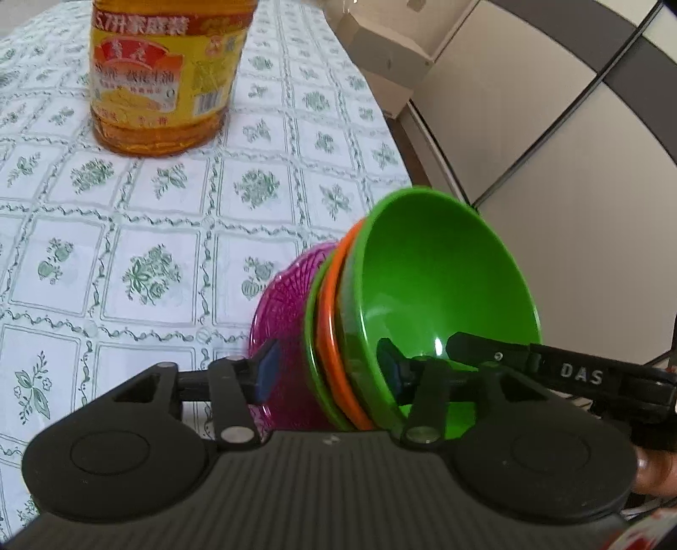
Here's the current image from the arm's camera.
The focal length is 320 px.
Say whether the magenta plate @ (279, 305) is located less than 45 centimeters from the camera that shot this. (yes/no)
Yes.
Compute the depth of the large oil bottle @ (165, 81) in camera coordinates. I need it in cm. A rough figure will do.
Approximately 21 centimeters.
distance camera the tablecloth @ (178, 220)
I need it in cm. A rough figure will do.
Approximately 25 centimeters.
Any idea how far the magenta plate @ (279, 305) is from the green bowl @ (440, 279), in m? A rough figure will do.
Approximately 0.11 meters.
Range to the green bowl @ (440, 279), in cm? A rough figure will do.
Approximately 20 centimeters.
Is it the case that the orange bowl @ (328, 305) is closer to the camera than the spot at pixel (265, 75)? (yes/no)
Yes.
